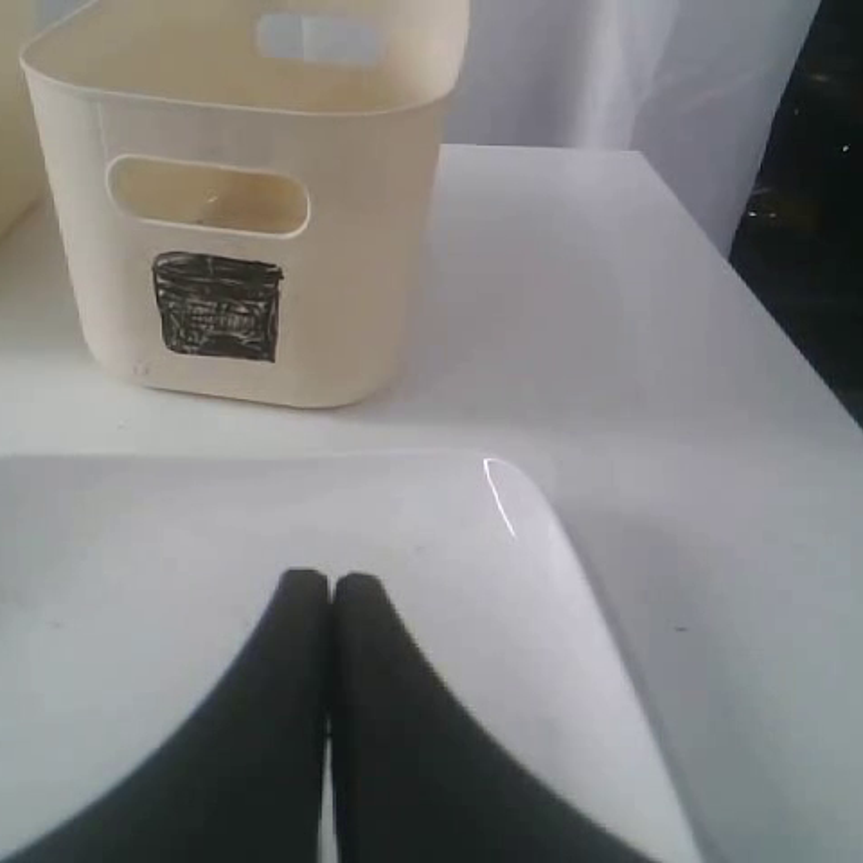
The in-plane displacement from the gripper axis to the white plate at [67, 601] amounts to 9.4 cm left and 11.4 cm down.
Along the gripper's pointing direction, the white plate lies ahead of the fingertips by 18.2 cm.
